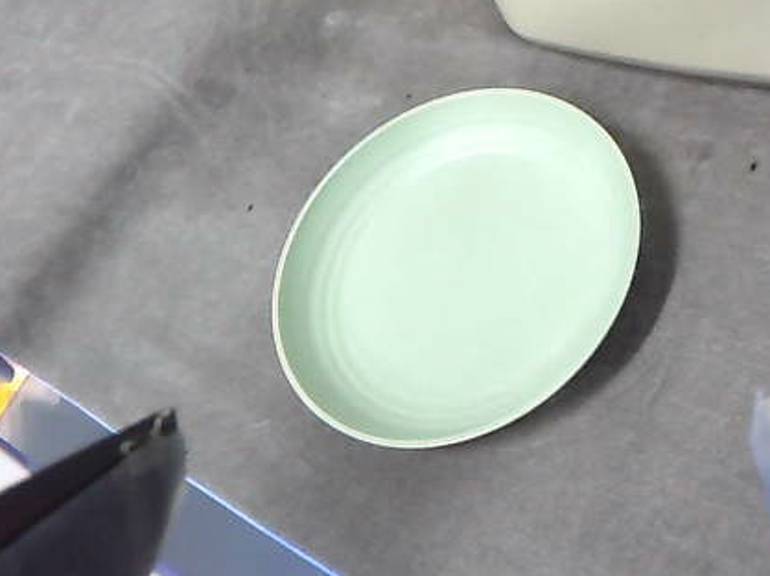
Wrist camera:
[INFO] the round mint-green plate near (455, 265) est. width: 19.7 centimetres
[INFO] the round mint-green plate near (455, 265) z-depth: 42.6 centimetres
